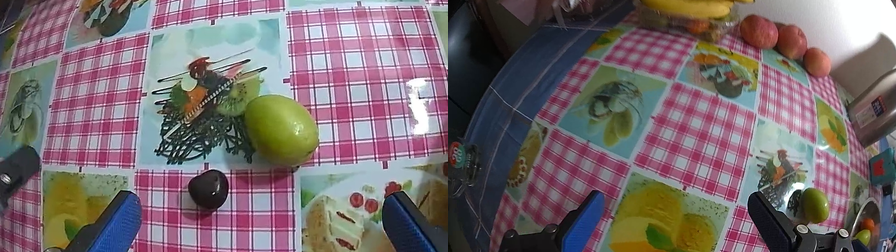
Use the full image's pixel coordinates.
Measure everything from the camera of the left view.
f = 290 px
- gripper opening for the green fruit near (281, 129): 0.040 metres
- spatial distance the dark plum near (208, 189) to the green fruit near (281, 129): 0.061 metres
